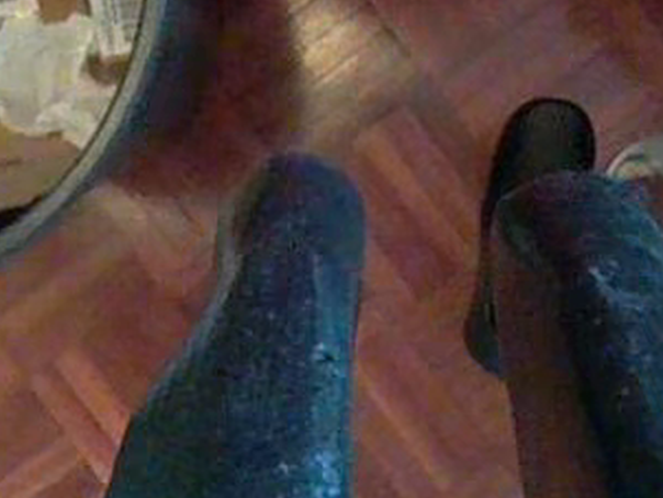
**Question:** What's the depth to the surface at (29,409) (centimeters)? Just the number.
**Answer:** 67.1

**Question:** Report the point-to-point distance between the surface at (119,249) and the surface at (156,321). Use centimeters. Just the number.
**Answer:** 5.9

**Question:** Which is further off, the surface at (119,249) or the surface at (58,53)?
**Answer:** surface at (119,249)

